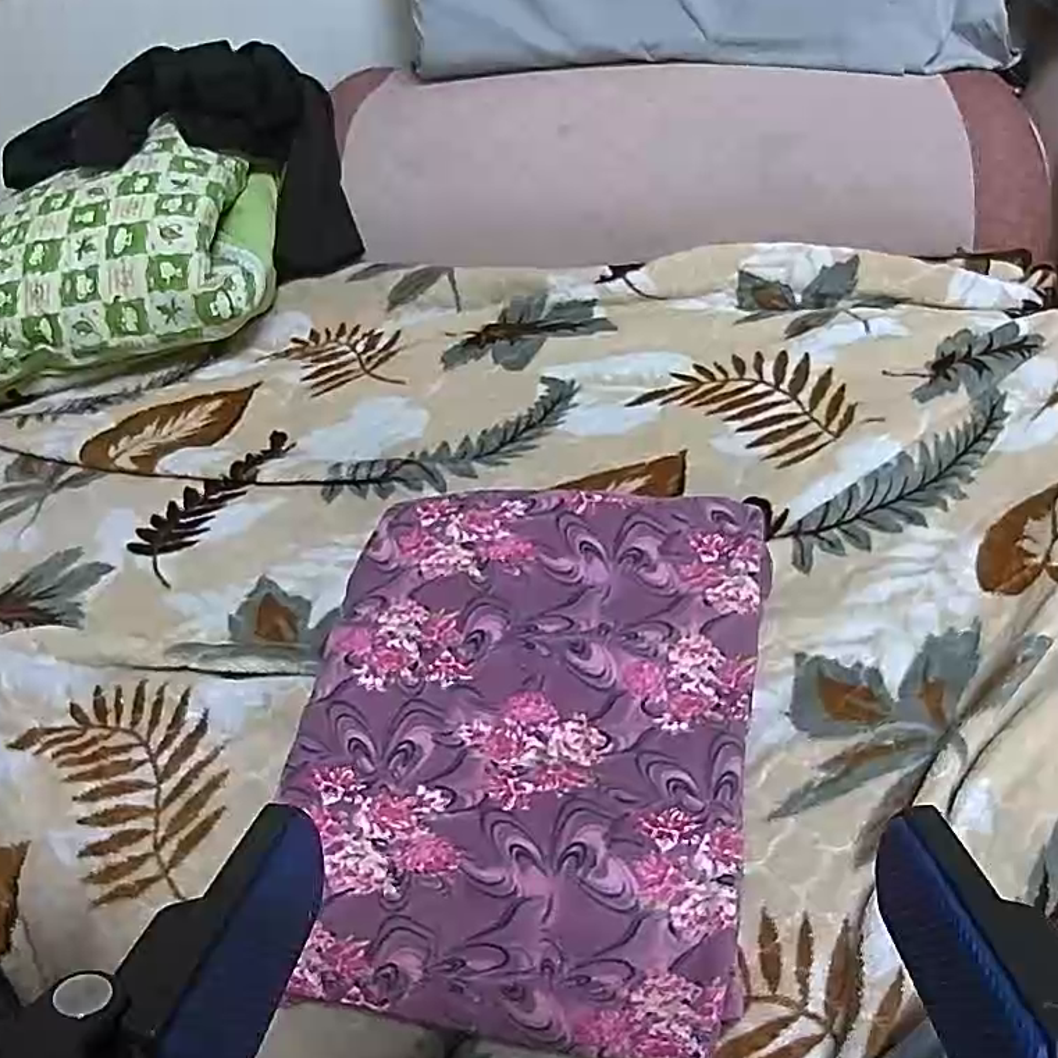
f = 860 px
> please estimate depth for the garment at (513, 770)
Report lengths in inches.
Approximately 15.2 in.
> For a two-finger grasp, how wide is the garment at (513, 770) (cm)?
Around 21.3 cm, I'd say.
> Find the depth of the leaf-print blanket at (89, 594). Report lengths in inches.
It's roughly 21.5 in from the lens.
